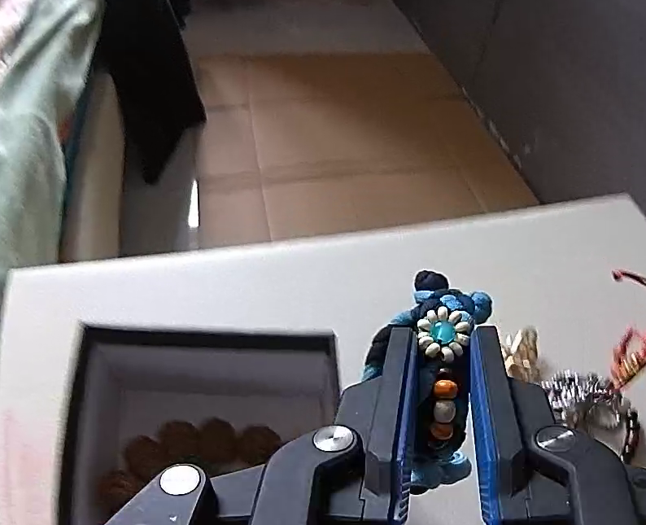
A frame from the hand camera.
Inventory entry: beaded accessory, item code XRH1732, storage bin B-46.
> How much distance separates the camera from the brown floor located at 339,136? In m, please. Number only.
1.043
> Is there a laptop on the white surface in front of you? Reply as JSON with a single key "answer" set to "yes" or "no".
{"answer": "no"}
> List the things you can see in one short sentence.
I can see my gripper, a blue and black braided item with beads, an open box with brown round things in it, some jewelry-like pieces, a white table, cardboard-colored flooring, a dark wall and some green fabric.
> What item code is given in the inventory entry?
The item code is XRH1732.
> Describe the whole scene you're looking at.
My gripper is over a white tabletop, with a blue and black braided item decorated with beads between its two jaws. To the left is an open dark-rimmed box with brown, rounded things inside, and to the right are several small jewelry-like pieces. Beyond the table there is a brown floor covering, a dark wall on the right and pale green fabric on the left.
